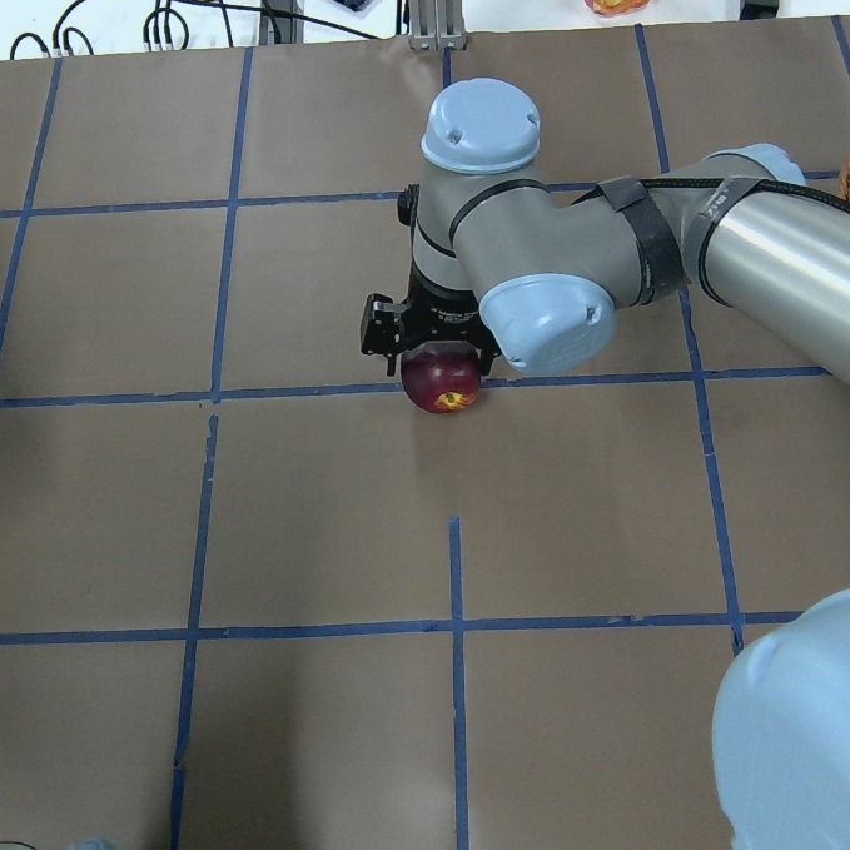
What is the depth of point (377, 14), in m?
1.210
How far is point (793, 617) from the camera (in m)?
0.773
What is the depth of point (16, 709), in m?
0.775
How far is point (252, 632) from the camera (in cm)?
79.4
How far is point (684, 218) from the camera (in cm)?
54.4
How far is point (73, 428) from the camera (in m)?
0.890
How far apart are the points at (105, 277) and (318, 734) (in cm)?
53.7
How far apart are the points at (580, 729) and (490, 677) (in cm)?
8.7
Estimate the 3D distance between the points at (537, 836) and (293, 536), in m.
0.335
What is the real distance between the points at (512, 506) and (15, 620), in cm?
47.2
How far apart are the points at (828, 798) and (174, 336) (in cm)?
81.9
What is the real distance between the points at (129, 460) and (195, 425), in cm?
7.2
